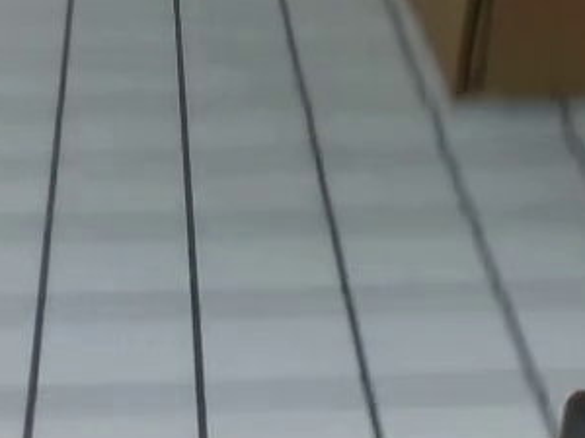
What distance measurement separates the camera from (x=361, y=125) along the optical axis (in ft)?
1.463

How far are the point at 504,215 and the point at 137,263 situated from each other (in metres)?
0.124

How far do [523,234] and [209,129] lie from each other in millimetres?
121

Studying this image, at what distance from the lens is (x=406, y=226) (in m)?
0.396

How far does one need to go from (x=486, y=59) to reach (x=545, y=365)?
0.143m

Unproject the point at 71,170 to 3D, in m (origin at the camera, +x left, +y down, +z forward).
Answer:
(0.078, -0.017, 0.415)

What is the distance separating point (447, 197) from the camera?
16.19 inches

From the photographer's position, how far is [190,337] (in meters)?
0.348

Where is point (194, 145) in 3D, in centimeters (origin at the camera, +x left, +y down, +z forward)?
(3.6, -2.7, 43.1)

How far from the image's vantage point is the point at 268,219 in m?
0.397

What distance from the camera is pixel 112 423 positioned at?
319 mm

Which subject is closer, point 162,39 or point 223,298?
point 223,298

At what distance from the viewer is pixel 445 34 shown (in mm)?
472

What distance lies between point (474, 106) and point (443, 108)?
12mm

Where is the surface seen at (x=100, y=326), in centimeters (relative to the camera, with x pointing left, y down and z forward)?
(5.7, 3.2, 35.0)

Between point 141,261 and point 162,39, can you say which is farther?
point 162,39

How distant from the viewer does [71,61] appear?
18.79 inches

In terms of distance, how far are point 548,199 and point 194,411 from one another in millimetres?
156

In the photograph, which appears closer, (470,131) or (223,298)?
(223,298)

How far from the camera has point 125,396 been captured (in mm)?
328

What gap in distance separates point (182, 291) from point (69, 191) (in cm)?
6.7
